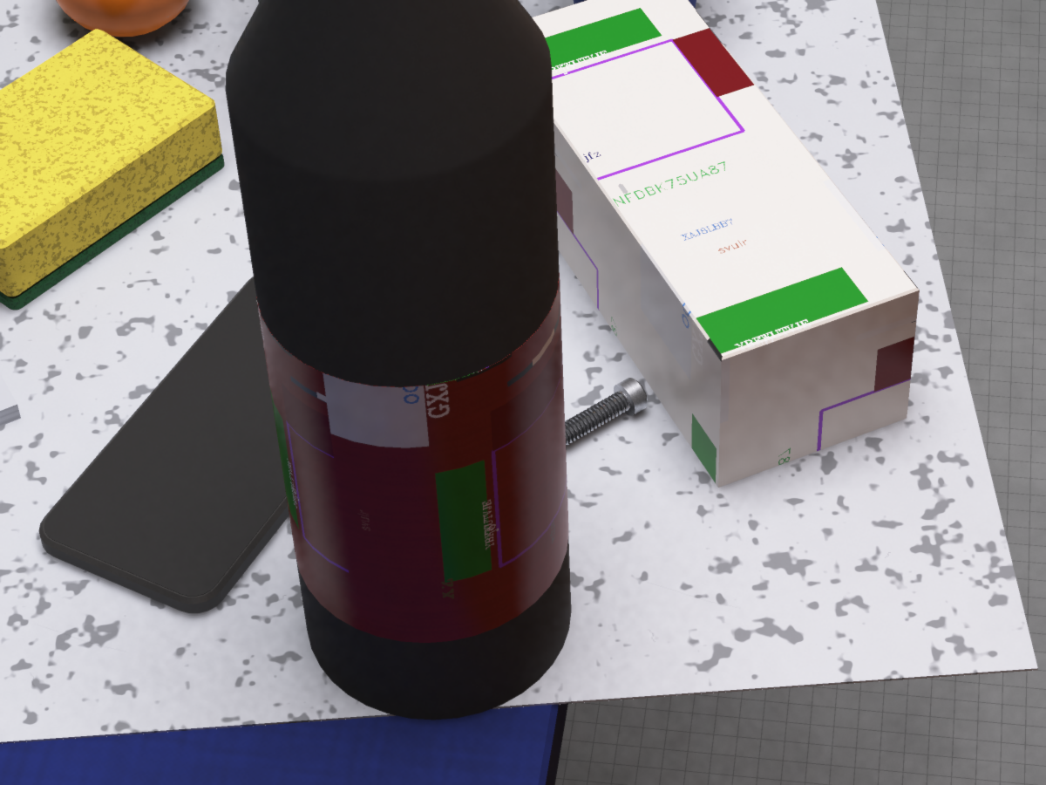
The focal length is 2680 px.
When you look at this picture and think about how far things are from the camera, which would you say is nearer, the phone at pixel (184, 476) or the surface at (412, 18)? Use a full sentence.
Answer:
In this photo, of the phone at pixel (184, 476) and the surface at (412, 18), the one closer to the camera is the surface at (412, 18).
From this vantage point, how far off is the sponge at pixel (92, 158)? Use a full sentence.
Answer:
As far as I can tell, the sponge at pixel (92, 158) is 100.1 centimeters from the camera.
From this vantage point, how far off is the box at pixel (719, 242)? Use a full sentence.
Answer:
The range from the camera to the box at pixel (719, 242) is 91.4 centimeters.
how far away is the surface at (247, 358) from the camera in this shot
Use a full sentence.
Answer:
The surface at (247, 358) has a depth from the camera of 96.4 centimeters.
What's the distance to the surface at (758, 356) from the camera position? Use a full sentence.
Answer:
As far as I can tell, the surface at (758, 356) is 88.4 centimeters from the camera.
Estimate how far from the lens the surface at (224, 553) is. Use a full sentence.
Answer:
Looking through the camera, the surface at (224, 553) is about 90.1 centimeters away.
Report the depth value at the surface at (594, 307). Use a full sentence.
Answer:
The surface at (594, 307) lies at roughly 98.7 centimeters from the camera.
